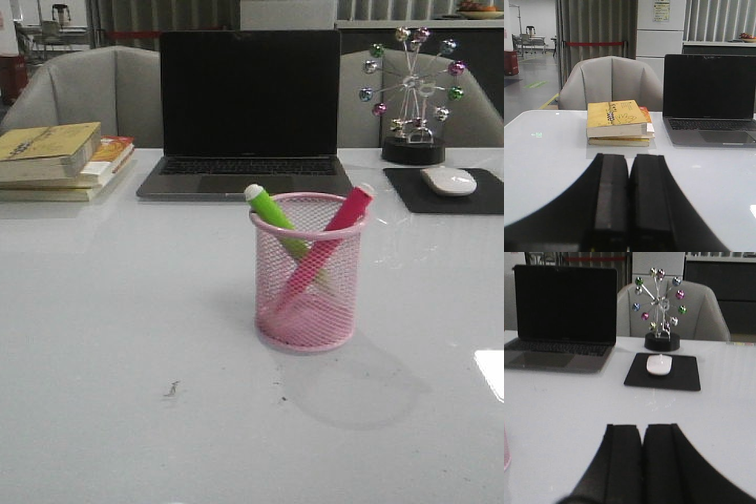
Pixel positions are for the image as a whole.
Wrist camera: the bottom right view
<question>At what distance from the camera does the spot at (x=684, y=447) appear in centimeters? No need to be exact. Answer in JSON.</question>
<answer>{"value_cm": 10}</answer>
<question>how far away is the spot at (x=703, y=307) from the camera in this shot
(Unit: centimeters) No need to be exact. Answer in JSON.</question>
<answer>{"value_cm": 100}</answer>
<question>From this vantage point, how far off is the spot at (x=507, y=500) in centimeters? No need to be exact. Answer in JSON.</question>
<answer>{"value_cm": 33}</answer>
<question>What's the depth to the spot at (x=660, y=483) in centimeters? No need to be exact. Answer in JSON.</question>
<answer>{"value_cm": 8}</answer>
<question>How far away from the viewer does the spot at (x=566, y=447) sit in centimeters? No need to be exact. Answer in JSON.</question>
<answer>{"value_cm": 42}</answer>
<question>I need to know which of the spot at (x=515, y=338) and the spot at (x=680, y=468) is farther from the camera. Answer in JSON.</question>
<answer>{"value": "spot at (x=515, y=338)"}</answer>
